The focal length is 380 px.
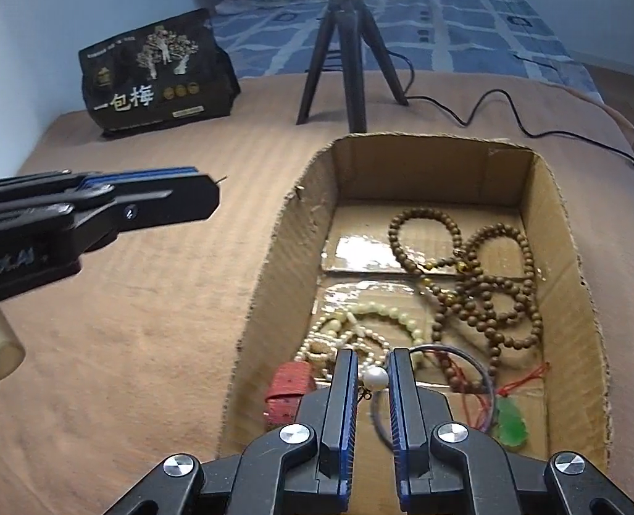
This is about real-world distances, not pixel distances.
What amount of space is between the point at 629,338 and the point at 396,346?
0.574 feet

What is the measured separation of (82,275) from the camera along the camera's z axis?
337 mm

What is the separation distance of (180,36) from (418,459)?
1.692ft

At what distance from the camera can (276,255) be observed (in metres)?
0.226

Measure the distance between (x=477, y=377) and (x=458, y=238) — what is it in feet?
0.345

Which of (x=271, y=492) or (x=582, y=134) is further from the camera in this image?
(x=582, y=134)

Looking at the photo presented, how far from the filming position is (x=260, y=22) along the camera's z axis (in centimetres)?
84.6

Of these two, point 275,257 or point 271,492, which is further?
point 275,257

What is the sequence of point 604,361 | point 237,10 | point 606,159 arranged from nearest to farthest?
1. point 604,361
2. point 606,159
3. point 237,10

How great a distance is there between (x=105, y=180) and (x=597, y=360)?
0.230 m

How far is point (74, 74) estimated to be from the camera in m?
0.643

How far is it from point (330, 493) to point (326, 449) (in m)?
0.011

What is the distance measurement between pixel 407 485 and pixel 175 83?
521 millimetres

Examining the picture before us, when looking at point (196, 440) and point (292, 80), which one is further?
point (292, 80)

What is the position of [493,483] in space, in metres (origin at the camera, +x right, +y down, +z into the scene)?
(0.033, 0.044, 0.058)

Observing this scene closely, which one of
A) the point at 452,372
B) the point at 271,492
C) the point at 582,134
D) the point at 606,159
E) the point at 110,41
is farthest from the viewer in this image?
the point at 110,41

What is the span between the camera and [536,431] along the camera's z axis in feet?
0.566

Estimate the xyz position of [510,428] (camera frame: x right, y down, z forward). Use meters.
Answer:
(0.104, 0.095, 0.175)

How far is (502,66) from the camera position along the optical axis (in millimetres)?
497

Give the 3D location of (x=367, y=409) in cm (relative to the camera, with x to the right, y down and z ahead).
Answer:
(2.7, 8.8, 20.6)

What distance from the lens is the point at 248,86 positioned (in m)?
0.528

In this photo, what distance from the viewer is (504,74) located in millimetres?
478

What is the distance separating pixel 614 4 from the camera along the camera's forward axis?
0.918 meters
